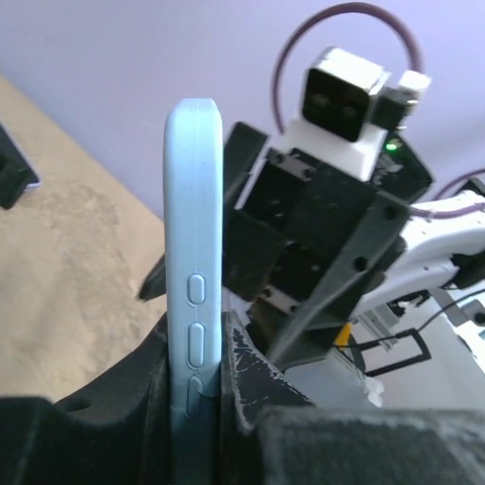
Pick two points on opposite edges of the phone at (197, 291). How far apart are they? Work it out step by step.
True size: about 1.2 cm
Edge pixels: (167, 291), (221, 291)
Size in the image = 221 - 167 = 54 px
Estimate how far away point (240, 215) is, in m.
0.27
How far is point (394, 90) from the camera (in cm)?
24.2
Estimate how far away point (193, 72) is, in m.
0.66
